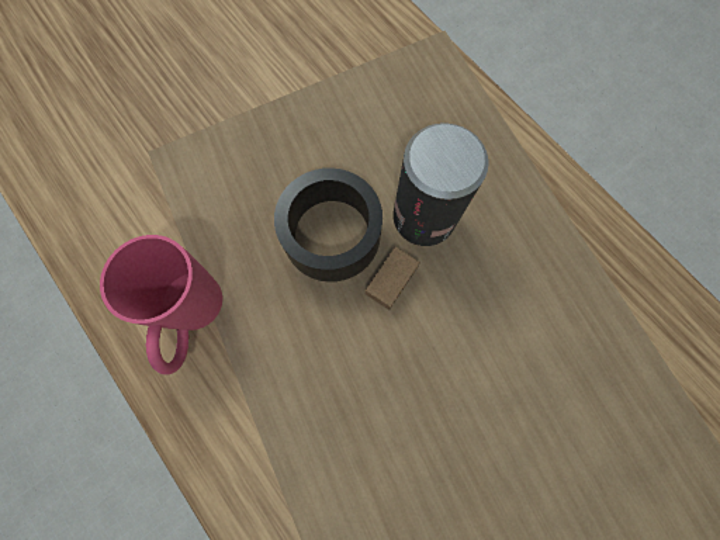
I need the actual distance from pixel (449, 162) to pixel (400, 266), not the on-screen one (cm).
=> 11.9 cm
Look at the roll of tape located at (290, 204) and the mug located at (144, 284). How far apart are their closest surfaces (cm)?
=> 7.0 cm
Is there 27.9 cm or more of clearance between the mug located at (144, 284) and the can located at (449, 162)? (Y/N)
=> N
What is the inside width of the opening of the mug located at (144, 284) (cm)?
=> 6.5 cm
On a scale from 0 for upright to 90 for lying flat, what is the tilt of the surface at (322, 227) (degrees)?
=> 90 deg
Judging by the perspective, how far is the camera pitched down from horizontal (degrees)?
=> 75 deg
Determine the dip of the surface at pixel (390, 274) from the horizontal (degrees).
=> 0 deg
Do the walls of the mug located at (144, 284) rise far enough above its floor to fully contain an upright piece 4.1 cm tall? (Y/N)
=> Y
